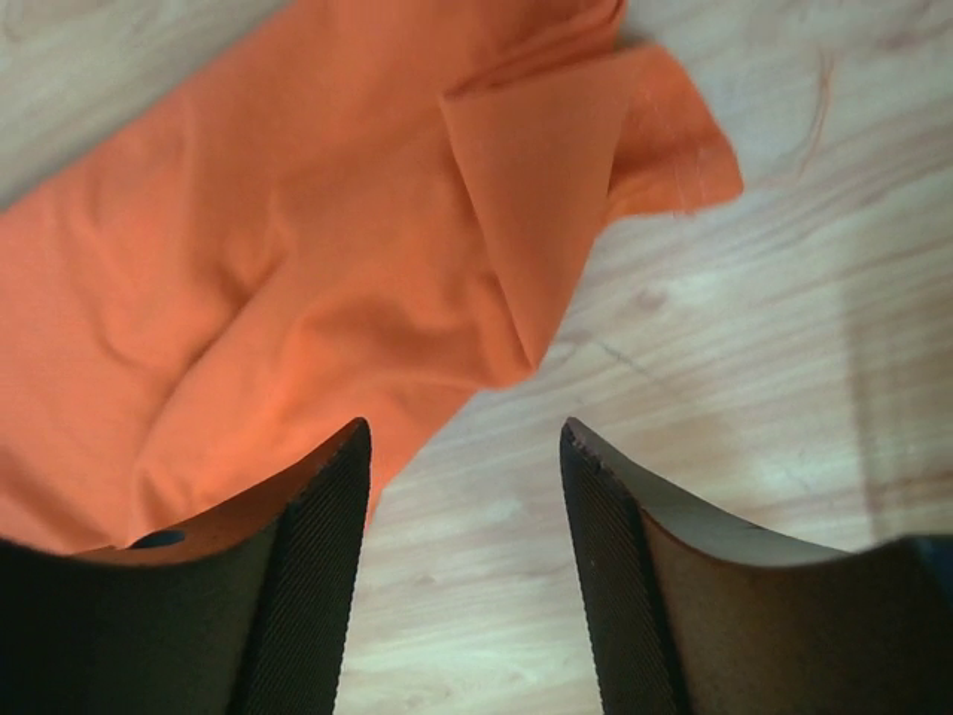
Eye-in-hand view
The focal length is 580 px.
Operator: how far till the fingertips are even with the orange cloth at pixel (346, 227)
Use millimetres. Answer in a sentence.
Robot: The forward distance from the fingertips along the approach axis to the orange cloth at pixel (346, 227) is 80 mm.
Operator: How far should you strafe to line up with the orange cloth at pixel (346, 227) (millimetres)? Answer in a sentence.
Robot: The left/right displacement of the orange cloth at pixel (346, 227) relative to the tool tip is 41 mm to the left.
